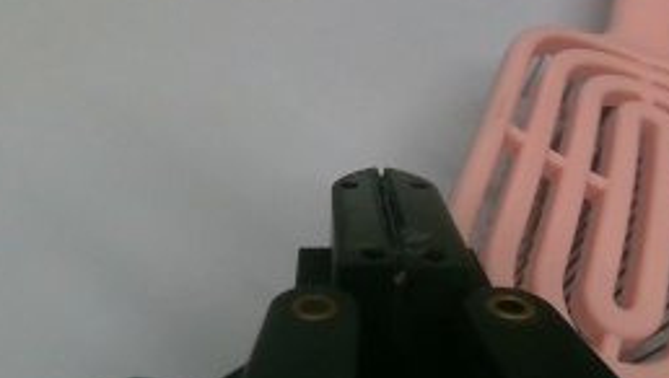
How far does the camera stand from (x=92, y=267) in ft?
0.415

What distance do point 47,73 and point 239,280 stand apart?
0.083 metres

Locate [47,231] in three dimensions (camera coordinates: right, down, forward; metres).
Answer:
(-0.067, 0.010, 0.130)

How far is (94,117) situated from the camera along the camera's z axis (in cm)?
14.9

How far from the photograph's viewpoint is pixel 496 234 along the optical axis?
0.087 meters

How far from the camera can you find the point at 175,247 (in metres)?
0.132

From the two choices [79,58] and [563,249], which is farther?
[79,58]

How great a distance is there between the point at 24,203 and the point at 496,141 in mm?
109

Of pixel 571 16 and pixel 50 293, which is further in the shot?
pixel 571 16

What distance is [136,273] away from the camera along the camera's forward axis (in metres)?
0.127

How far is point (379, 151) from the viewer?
0.156 meters

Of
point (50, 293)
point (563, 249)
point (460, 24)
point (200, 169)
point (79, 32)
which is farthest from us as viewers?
point (460, 24)

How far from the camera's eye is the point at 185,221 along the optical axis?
0.136 meters

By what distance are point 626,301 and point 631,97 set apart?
5.7 centimetres

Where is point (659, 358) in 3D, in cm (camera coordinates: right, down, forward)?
(5.1, 2.7, 9.0)

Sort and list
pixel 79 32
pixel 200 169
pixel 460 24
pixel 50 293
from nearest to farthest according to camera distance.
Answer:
1. pixel 50 293
2. pixel 200 169
3. pixel 79 32
4. pixel 460 24

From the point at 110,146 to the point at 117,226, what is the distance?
0.024m

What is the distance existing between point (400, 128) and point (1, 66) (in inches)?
4.45

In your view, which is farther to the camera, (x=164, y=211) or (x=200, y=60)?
(x=200, y=60)

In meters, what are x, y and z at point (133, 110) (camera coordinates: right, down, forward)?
(-0.055, -0.022, 0.152)

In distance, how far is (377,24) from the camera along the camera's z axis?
185 millimetres

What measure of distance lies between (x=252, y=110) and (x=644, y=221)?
0.100 m

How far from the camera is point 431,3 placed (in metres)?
0.194
